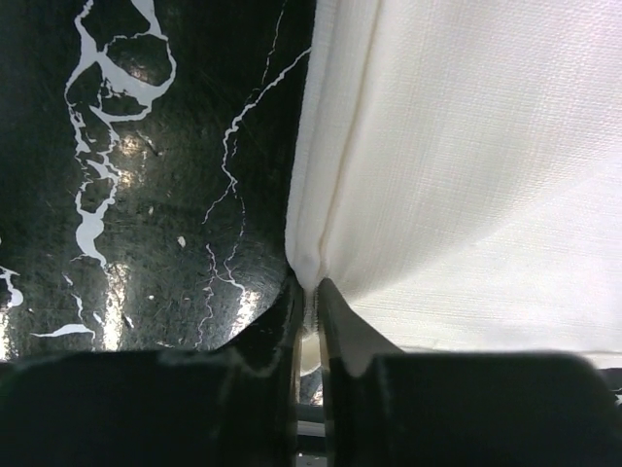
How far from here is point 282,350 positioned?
0.079 meters

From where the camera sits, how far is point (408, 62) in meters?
0.112

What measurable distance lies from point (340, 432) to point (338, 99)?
0.091 meters

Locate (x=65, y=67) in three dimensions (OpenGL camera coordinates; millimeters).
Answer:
(-68, 47, -103)

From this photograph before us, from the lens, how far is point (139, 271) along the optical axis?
5.56 inches

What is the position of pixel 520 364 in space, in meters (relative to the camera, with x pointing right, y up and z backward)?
(0.018, -0.011, -0.034)

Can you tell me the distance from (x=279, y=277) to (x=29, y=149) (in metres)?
0.091

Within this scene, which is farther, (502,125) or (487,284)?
(487,284)

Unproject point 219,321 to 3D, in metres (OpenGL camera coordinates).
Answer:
(-0.040, -0.035, -0.158)

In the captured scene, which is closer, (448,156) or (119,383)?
(119,383)

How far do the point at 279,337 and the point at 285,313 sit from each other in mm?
16

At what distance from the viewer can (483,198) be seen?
13.6cm

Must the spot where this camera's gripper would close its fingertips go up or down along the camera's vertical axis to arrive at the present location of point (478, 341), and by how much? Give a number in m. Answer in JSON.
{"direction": "down", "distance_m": 0.030}

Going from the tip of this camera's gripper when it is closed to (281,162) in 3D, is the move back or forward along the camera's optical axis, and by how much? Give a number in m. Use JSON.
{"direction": "back", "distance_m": 0.025}

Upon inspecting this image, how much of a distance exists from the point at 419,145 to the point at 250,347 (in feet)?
0.278

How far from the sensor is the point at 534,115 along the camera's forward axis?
122 millimetres

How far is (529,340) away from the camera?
0.181 metres

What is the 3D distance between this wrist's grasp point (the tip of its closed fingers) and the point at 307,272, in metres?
0.009

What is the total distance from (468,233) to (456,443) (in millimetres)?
124

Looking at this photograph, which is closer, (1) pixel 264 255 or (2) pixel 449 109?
(2) pixel 449 109

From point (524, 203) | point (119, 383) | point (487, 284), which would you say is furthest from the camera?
point (487, 284)

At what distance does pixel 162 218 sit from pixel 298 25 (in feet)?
0.247

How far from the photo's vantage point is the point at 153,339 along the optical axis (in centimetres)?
16.0

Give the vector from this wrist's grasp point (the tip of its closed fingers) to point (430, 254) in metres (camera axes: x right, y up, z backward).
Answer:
(0.046, 0.013, 0.002)

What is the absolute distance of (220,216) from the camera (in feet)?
0.434

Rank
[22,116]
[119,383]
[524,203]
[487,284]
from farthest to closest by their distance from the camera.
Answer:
[487,284] → [524,203] → [22,116] → [119,383]

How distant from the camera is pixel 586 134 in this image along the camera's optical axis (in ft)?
0.414
